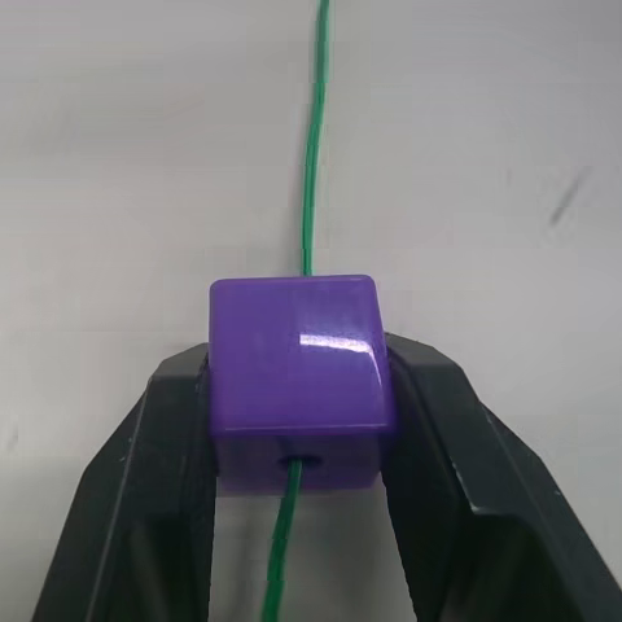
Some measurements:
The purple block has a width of 2.7 cm.
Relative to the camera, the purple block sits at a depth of 7.6 cm.
